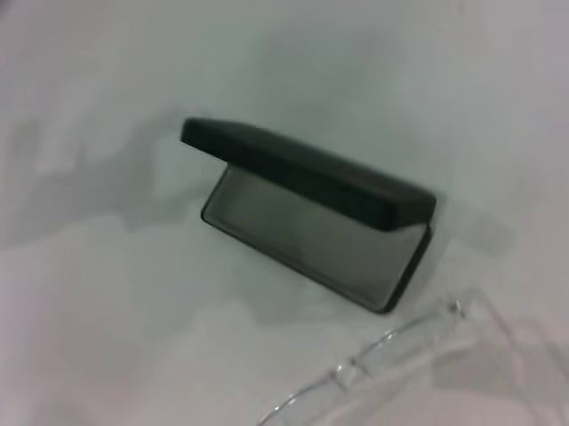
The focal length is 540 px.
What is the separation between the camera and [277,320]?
14.15 inches

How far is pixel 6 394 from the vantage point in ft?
1.460

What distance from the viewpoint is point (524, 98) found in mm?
334

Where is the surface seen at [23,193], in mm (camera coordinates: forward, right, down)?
(522, -256, -20)

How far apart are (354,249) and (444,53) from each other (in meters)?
0.147

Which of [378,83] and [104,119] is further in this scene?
[104,119]

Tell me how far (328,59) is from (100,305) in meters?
0.263

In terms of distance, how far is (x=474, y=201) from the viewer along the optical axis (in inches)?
12.89

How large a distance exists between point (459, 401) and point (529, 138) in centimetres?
15.9

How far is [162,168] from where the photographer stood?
17.80 inches

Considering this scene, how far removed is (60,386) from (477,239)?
32.9cm

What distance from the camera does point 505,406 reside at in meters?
0.286

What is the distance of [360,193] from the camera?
0.278 meters

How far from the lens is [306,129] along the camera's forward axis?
39.7cm

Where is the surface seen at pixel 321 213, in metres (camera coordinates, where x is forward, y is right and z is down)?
(0.370, 0.021, -0.001)

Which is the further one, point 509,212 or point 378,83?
point 378,83

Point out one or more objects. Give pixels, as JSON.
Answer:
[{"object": "glasses", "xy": [391, 355]}]

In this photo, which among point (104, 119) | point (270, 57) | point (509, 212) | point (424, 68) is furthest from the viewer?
point (104, 119)
